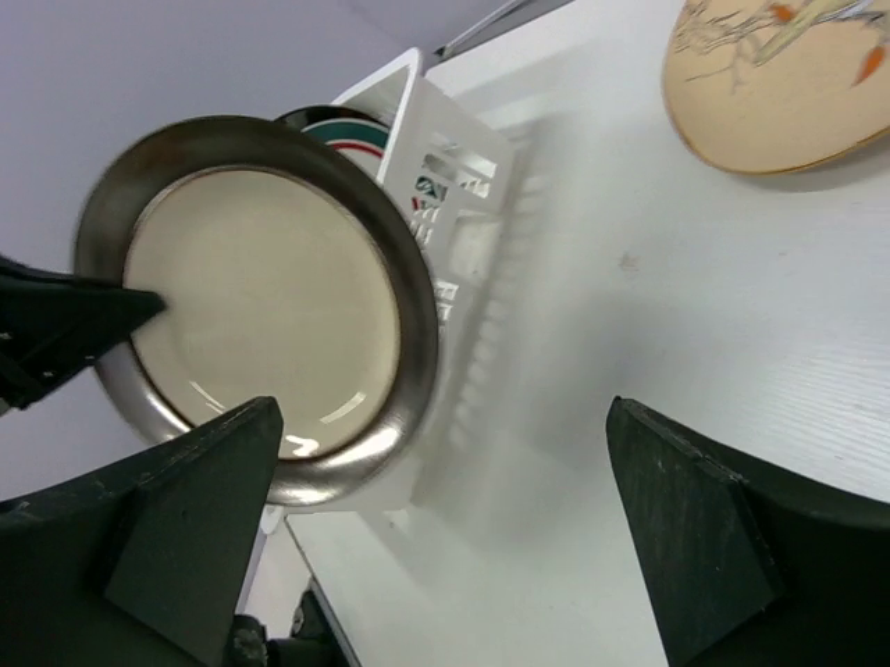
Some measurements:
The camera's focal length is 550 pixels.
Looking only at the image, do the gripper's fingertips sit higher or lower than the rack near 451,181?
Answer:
lower
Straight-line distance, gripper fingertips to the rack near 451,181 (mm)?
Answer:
384 millimeters
